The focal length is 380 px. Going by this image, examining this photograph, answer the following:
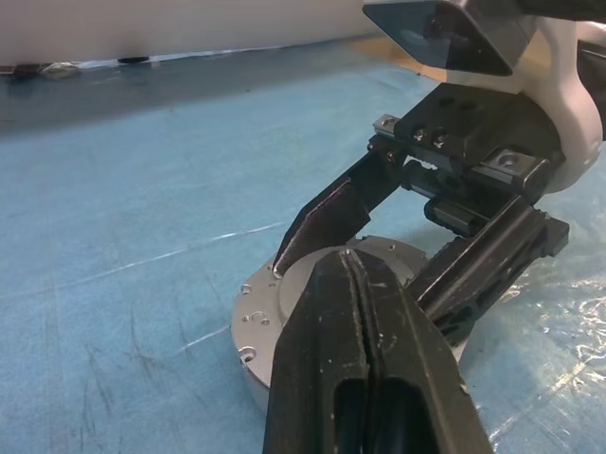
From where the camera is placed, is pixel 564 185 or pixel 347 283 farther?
pixel 564 185

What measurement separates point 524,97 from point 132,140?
1.113 feet

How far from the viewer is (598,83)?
0.448ft

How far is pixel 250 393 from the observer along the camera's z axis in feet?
0.52

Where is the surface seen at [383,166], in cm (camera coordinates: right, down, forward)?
(3.6, -3.0, 16.8)

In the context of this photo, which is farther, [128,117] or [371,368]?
[128,117]

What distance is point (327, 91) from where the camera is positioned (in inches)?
18.01

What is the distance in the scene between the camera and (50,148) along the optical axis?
350 millimetres

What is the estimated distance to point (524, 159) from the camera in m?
0.12

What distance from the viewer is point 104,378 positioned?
0.16 metres

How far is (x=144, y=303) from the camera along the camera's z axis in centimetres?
19.7

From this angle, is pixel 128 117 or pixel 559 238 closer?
pixel 559 238

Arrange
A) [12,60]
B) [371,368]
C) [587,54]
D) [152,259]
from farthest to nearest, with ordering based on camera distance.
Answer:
[12,60] > [152,259] > [587,54] > [371,368]

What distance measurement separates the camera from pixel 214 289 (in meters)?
0.20

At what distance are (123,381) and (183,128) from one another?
0.923ft

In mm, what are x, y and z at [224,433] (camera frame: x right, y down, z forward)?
(-31, 80, 144)

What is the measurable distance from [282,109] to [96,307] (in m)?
0.29

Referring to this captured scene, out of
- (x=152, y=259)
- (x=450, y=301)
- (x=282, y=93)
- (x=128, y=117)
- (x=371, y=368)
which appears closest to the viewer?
(x=371, y=368)

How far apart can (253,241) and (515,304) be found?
15.3cm

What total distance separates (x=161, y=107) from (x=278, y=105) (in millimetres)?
138

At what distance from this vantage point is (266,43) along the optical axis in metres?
0.65

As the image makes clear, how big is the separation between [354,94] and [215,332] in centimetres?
36.0

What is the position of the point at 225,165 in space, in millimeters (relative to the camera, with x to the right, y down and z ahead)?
(-67, -56, 315)
